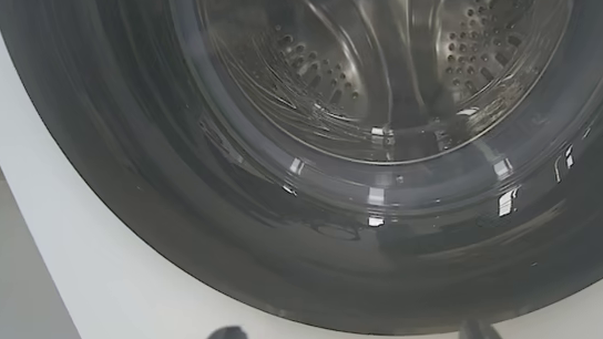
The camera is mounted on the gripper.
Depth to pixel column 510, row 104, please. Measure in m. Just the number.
0.420

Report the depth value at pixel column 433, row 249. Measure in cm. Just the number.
40.5

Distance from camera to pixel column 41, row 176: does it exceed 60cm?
nope

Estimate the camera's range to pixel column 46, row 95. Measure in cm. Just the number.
36.5

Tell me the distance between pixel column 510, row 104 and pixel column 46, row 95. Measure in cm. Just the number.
32.1

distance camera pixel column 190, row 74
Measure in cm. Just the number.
38.9

